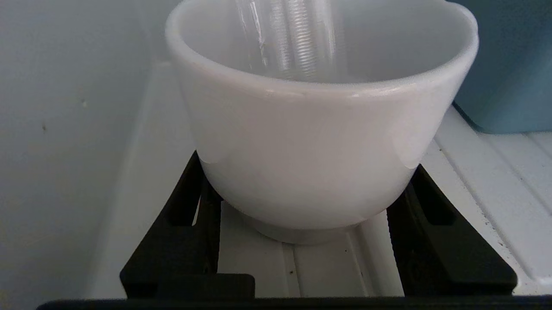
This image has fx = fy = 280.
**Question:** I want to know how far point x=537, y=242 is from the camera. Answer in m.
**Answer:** 0.116

